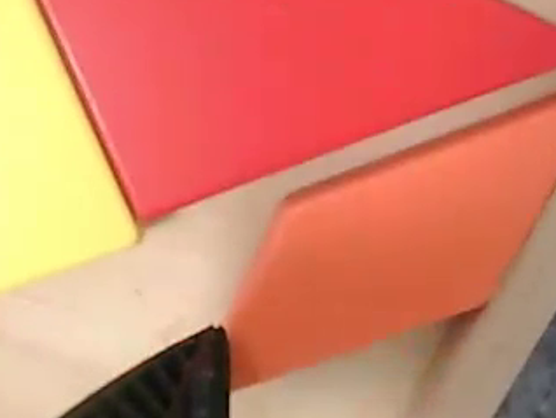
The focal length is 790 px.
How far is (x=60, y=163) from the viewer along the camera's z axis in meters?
0.115

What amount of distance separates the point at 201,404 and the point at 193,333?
0.063 ft

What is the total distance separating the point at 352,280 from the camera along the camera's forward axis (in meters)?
0.122

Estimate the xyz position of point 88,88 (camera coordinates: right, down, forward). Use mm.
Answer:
(-27, -17, 112)

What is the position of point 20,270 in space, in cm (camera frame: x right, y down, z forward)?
(-3.9, 0.9, 12.0)

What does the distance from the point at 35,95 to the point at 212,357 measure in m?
0.045

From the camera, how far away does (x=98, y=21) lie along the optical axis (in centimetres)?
10.9

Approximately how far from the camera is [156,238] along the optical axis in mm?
125

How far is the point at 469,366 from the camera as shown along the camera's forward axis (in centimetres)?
12.5

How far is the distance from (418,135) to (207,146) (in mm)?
32

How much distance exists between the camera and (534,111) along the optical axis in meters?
0.115

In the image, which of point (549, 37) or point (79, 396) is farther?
point (79, 396)

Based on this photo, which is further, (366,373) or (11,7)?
(366,373)

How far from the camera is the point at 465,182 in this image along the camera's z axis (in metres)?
0.117

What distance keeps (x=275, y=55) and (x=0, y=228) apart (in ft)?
0.158

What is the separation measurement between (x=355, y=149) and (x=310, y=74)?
1.5 centimetres

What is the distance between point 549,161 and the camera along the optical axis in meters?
0.117

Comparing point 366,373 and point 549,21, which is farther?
point 366,373

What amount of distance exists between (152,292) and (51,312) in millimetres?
17

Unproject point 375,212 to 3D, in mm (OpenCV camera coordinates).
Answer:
(15, 1, 118)

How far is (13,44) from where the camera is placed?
0.110m
